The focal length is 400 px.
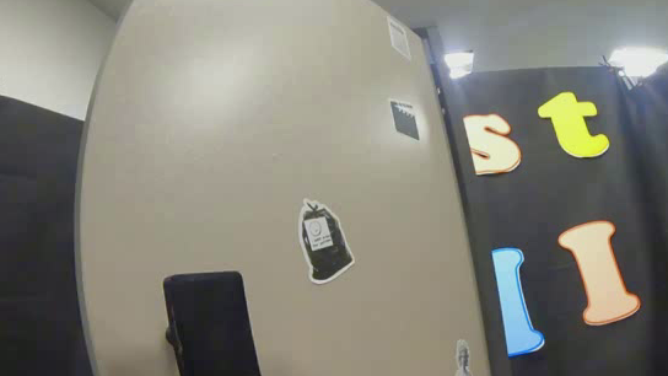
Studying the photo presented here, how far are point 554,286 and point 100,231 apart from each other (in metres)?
0.911

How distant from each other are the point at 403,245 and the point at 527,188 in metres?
0.762

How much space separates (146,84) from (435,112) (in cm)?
30.8

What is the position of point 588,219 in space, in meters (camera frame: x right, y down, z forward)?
(0.622, 0.058, 0.822)

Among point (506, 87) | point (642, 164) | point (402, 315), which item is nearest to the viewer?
point (402, 315)

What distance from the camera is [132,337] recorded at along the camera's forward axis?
125 millimetres

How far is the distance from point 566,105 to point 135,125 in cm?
114.5

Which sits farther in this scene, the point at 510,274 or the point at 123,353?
the point at 510,274

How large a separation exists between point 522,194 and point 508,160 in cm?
11.3

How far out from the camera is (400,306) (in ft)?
0.836

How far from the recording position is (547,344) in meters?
0.724

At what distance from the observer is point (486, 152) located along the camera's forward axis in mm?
973

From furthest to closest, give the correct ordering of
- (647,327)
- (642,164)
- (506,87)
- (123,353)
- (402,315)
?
1. (506,87)
2. (642,164)
3. (647,327)
4. (402,315)
5. (123,353)

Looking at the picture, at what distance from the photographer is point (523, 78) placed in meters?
1.070

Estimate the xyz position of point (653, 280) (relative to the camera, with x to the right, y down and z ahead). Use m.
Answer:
(0.770, 0.210, 0.695)

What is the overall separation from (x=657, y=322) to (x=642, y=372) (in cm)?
14.8

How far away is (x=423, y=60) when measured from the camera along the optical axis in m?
0.430

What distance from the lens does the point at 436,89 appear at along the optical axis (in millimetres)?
425

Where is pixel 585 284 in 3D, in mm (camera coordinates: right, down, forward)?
(586, 232, 755)

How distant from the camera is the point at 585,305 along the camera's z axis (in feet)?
2.406

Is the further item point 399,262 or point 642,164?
point 642,164

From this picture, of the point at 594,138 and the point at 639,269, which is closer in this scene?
the point at 639,269

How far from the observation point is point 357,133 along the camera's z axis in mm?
285
